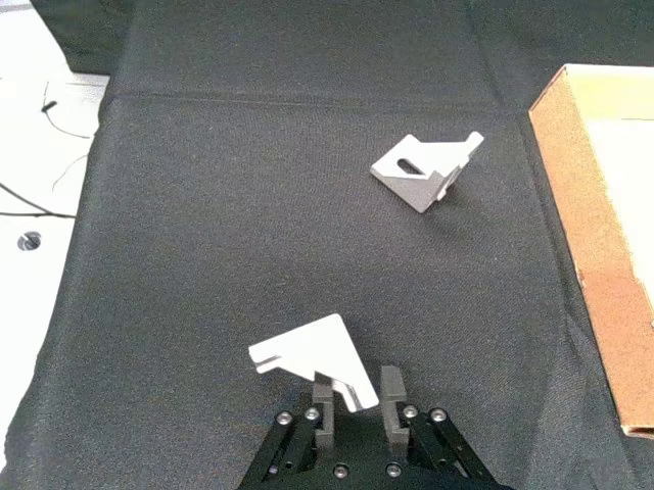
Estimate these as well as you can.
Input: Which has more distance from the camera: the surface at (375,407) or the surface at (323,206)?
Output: surface at (323,206)
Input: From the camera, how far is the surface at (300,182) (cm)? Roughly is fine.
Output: 23
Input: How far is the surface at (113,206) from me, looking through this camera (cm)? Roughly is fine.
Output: 21
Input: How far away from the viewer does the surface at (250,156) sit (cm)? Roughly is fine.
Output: 23
